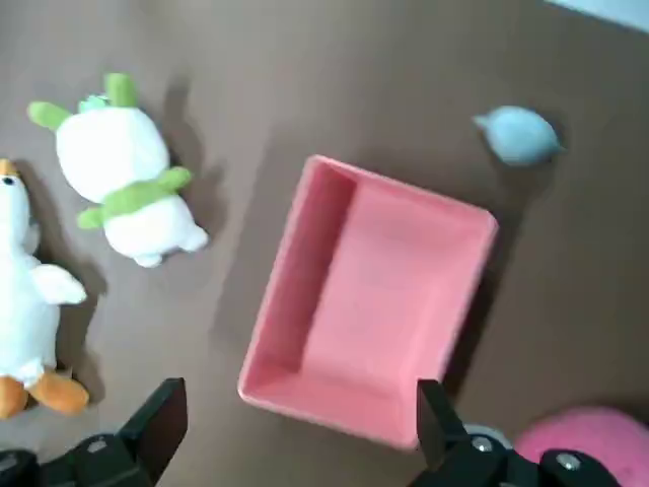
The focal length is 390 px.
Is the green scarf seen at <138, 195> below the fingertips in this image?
No
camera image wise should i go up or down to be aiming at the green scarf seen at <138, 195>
Up
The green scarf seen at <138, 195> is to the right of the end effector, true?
No
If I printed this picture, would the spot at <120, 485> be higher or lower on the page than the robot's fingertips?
Lower
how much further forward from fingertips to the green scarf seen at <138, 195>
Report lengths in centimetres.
34.5 centimetres
